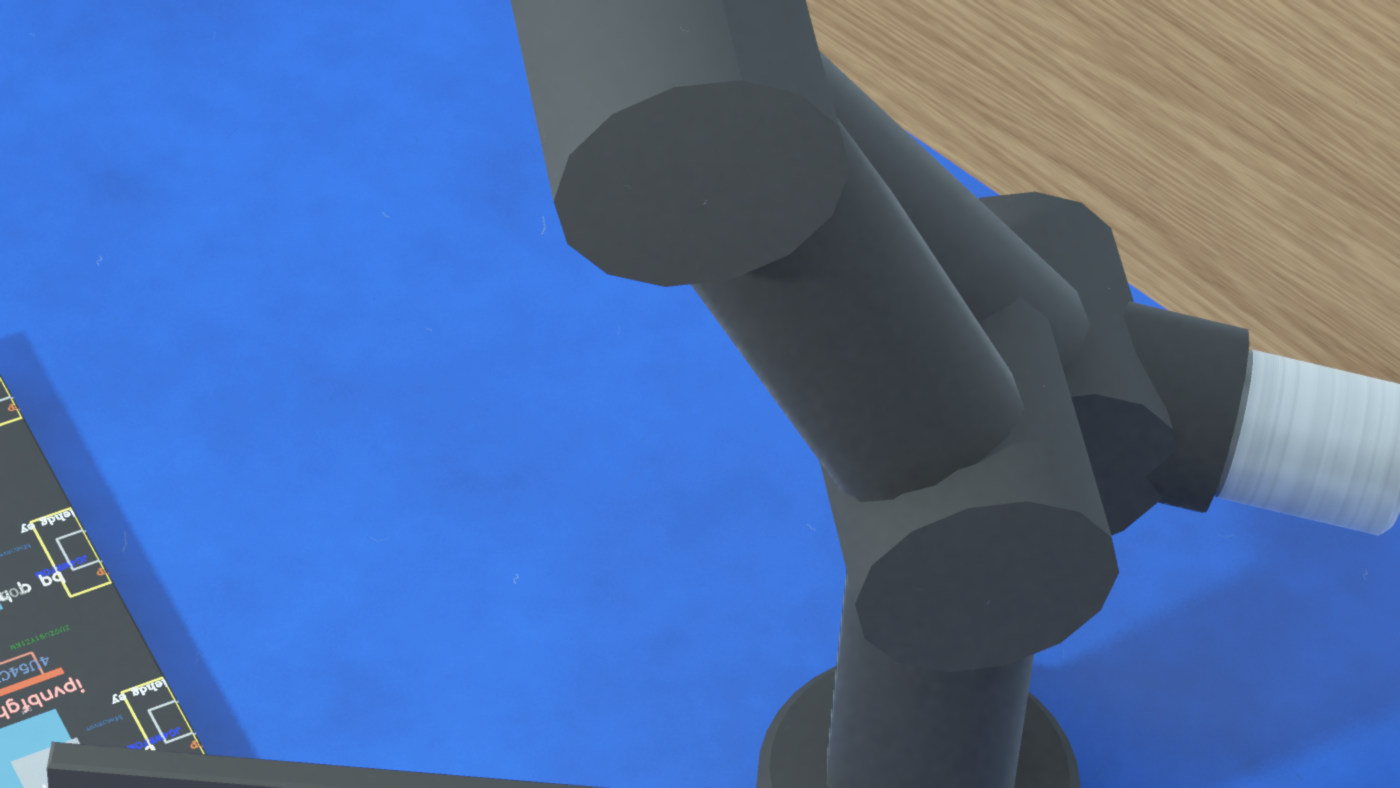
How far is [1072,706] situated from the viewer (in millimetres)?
1860

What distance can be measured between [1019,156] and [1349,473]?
1543 mm

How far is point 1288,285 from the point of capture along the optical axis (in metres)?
3.232

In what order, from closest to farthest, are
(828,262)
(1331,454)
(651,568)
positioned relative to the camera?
(828,262)
(1331,454)
(651,568)

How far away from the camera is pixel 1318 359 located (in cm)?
319.3

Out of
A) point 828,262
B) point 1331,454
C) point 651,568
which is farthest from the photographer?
point 651,568

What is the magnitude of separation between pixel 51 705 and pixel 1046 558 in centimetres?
37.8

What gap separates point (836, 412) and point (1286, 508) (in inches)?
9.74

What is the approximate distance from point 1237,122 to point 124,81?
55.22 inches

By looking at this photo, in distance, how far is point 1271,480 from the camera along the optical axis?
1.765 metres

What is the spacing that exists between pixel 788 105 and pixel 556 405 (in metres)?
0.498

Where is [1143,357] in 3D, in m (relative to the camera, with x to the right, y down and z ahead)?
(0.150, -0.012, 1.755)

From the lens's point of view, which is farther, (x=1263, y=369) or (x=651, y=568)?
(x=651, y=568)

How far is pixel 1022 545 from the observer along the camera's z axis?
163.0 centimetres

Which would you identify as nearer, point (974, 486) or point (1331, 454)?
point (974, 486)

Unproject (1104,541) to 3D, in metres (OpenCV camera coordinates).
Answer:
(0.127, 0.046, 1.636)

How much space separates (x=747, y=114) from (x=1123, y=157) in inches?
73.19

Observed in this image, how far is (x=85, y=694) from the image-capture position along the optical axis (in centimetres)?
180.9

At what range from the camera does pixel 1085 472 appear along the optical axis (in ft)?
5.401

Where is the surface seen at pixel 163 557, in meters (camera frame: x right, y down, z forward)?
(-0.195, 0.059, 1.886)

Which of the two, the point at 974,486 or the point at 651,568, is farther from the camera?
the point at 651,568

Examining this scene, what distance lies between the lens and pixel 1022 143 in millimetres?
3301

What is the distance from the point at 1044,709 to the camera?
181.7 cm
